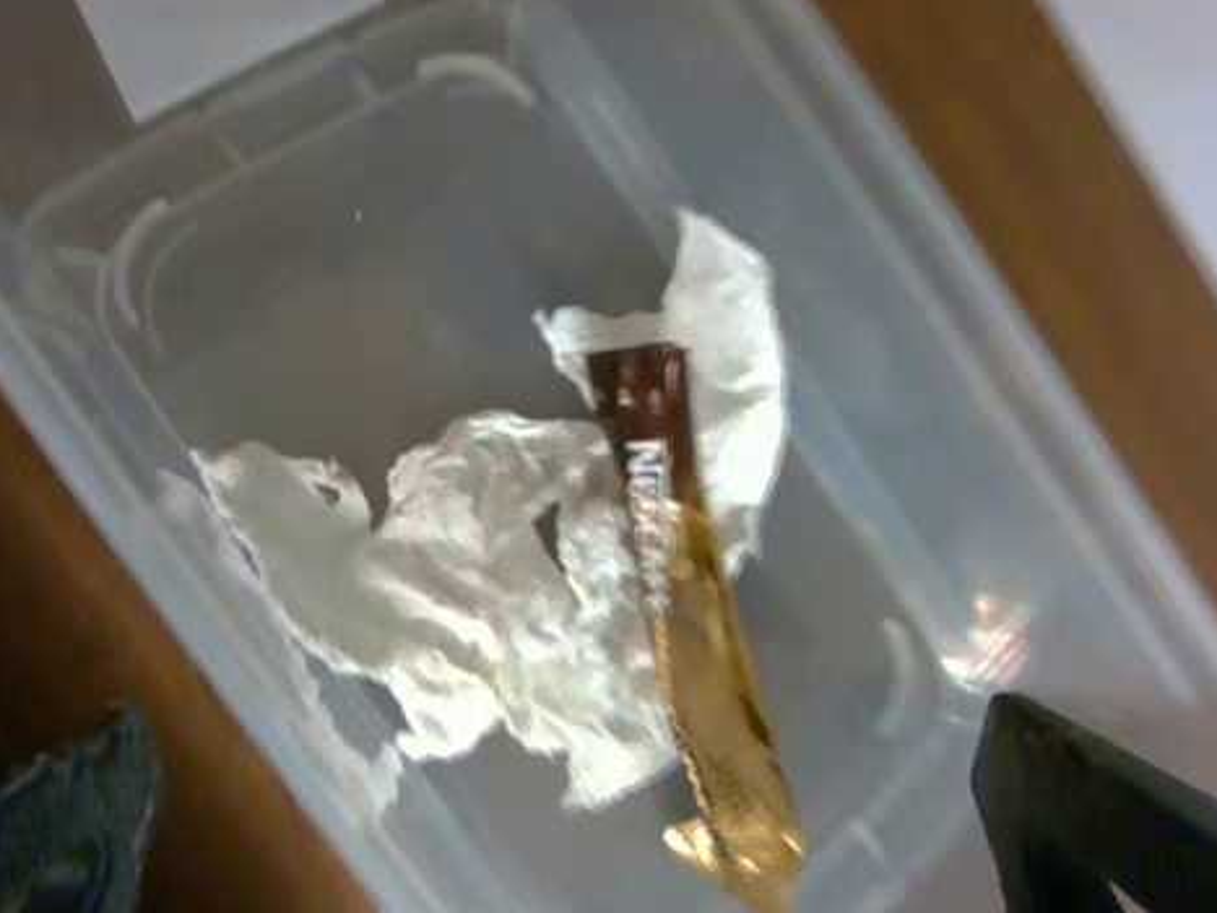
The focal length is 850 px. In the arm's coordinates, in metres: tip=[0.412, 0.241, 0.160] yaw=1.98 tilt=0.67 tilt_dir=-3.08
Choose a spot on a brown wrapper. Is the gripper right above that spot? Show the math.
Brown wrapper: at (737, 844)
Spot straight below the gripper: (433, 650)
Error right in the picture ~ 0.091 m
Error up in the picture ~ -0.057 m
Picture right, in the arm's axes = (cos(yaw), sin(yaw)) = (cos(1.98), sin(1.98)) = (-0.398, 0.917)
Picture up, in the arm's axes = (-sin(yaw), cos(yaw)) = (-0.917, -0.398)
Move = error right * picture right + error up * picture up = 0.091 * (-0.398, 0.917) + (-0.057) * (-0.917, -0.398) = (0.016, 0.106) m
New position = tip + move = (0.412, 0.241) + (0.016, 0.106) = (0.428, 0.347) m
Distance to move = sqrt(0.016**2 + 0.106**2) = 0.107 m
Lined up (within 0.02 m)? 0.107 >= 0.02, so no
